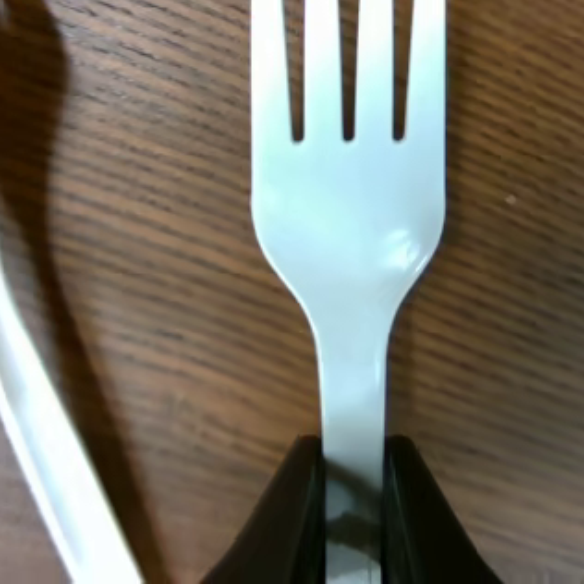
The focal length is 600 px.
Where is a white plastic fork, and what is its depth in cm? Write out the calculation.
Pixel: (348, 194)
Edge pixels: (263, 250), (433, 250)
Size in the image = 433 - 263 = 170 px
True size ~ 2.7 cm
Distance from the camera = focal length * true size / size in the image = 600 * 2.7 / 170 = 9.5 cm
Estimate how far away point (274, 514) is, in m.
0.067
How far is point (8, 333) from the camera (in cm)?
9.5
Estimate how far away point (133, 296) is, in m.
0.100
